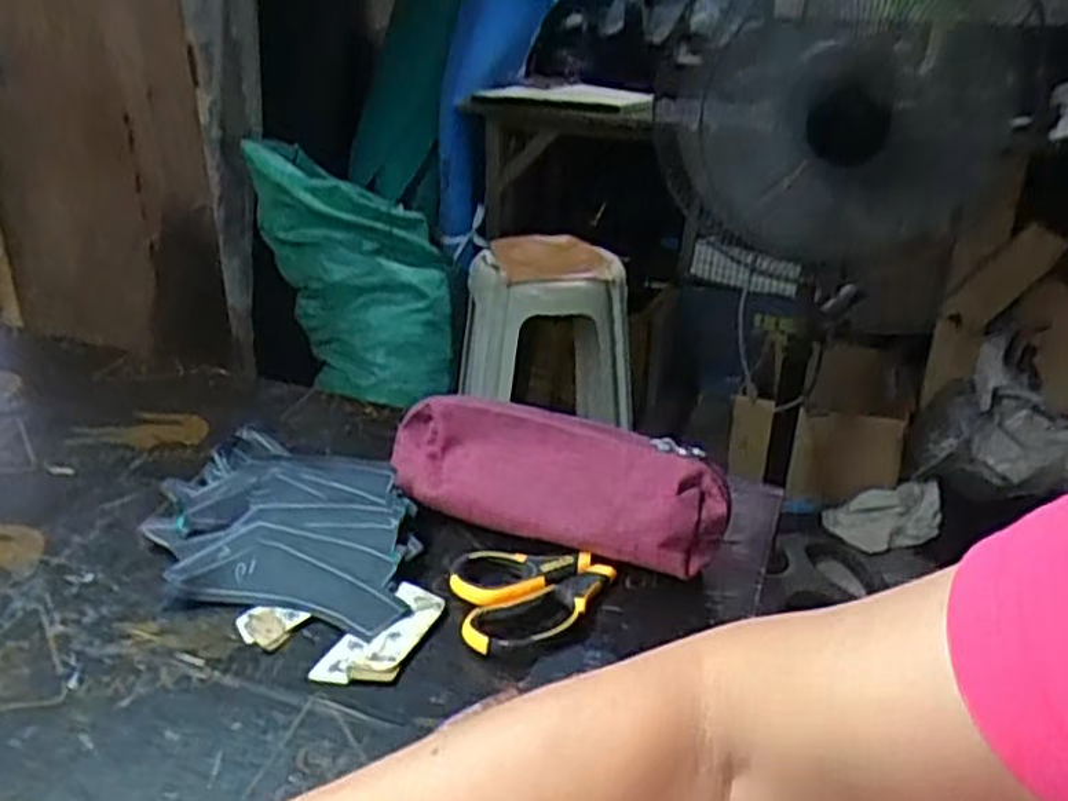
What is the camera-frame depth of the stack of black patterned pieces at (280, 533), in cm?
59.3
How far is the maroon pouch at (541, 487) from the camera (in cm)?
60.3
